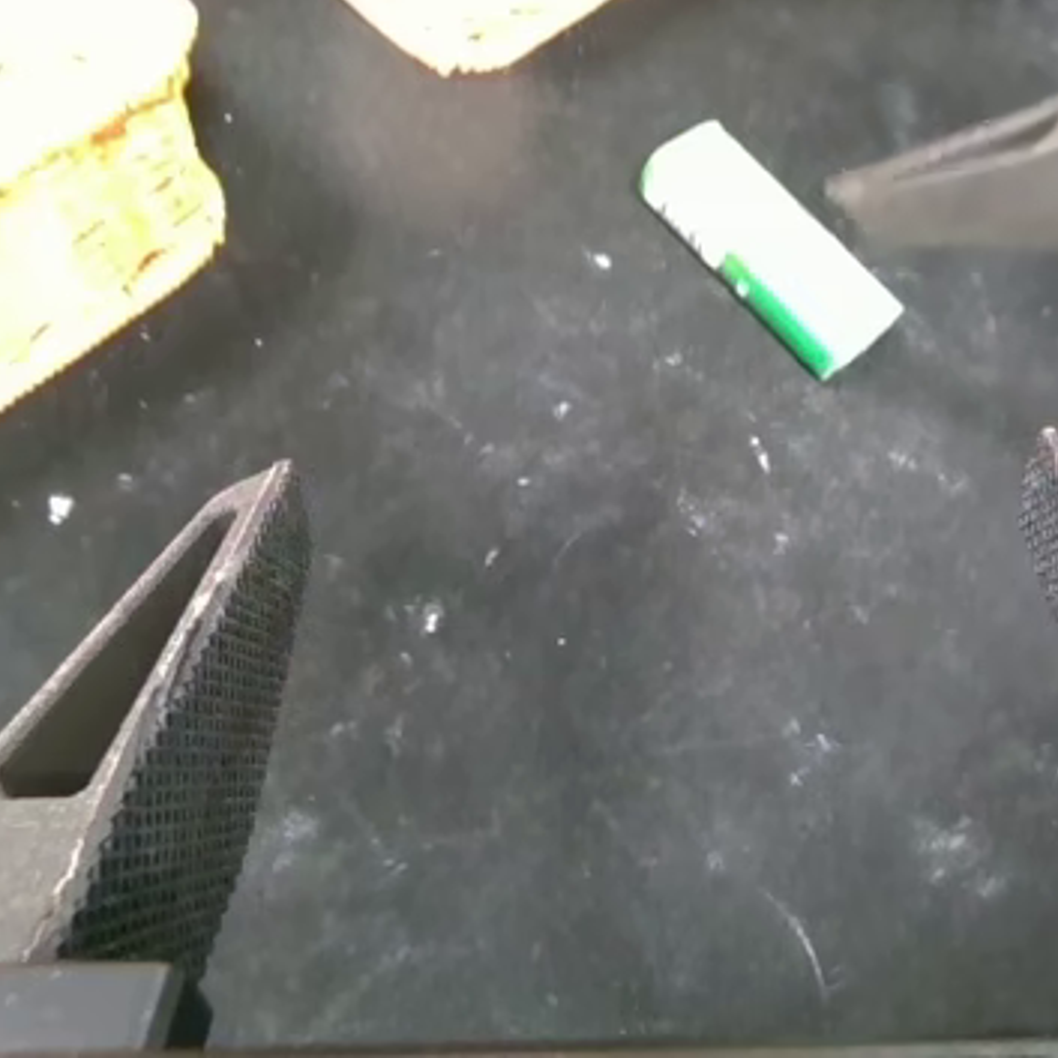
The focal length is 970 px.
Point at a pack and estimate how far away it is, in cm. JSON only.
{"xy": [771, 250], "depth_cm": 27.6}
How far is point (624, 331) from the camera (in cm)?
27.7
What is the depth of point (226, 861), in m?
0.10
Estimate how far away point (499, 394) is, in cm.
26.2
